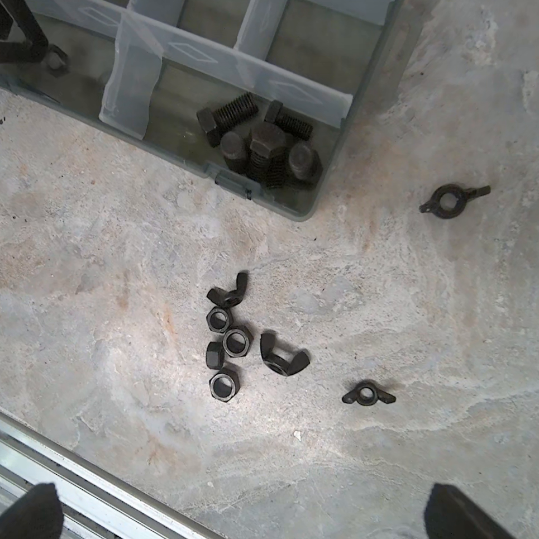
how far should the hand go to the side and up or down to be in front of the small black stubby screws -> Shift 0.4in right and 2.2in up.
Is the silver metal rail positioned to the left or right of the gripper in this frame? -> left
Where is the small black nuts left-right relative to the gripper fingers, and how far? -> 0.4in left.
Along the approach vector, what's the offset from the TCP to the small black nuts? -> 7.1in more.
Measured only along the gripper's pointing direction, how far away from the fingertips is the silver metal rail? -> 7.4in or so.
